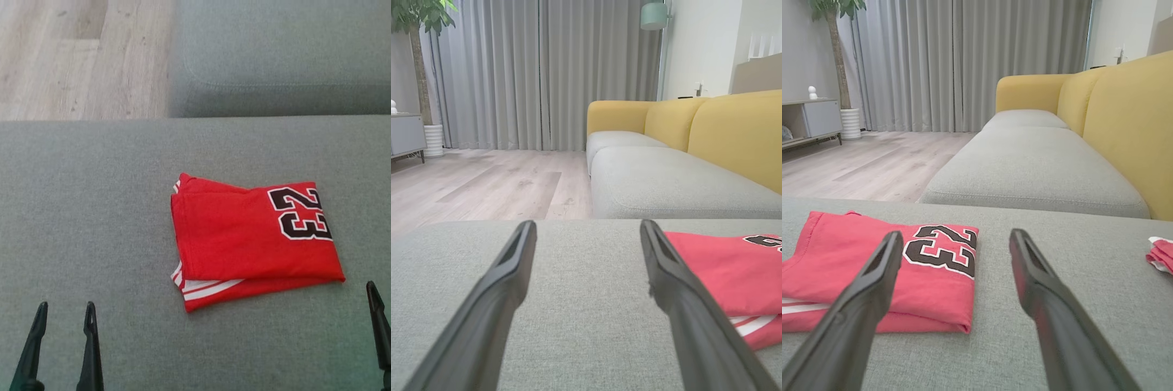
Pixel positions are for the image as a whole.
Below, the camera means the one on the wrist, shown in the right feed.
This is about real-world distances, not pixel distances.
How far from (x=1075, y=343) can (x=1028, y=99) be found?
9.347 feet

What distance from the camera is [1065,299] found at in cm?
7.3

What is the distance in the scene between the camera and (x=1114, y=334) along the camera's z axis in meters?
0.223

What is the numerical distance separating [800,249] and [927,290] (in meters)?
0.171

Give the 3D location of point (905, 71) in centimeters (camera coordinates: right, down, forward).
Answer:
(-96.1, -164.8, 360.7)

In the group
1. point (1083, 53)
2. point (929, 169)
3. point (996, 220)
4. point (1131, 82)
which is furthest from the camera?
point (1083, 53)

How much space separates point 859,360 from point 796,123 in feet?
9.878

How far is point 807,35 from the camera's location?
2.796 m

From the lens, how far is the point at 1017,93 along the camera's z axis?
107.24 inches

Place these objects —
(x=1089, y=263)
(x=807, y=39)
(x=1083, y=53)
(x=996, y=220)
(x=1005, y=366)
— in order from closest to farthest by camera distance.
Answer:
1. (x=1005, y=366)
2. (x=1089, y=263)
3. (x=996, y=220)
4. (x=807, y=39)
5. (x=1083, y=53)

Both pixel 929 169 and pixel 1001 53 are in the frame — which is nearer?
pixel 929 169

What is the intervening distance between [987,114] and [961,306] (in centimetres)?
361.3

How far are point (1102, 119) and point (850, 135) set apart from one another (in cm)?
291.8

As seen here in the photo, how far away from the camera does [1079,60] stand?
3.299m

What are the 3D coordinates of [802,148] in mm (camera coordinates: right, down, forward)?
(-1918, -520, 2791)

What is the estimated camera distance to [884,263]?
0.276 ft

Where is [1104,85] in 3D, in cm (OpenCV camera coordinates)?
(55.6, -48.2, 126.2)

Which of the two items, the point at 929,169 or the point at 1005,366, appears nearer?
the point at 1005,366

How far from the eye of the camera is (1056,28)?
126.90 inches

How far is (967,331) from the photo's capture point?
0.206 meters

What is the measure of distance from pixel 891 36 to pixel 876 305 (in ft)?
13.604

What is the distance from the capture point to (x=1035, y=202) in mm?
629

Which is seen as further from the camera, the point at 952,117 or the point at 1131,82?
the point at 952,117
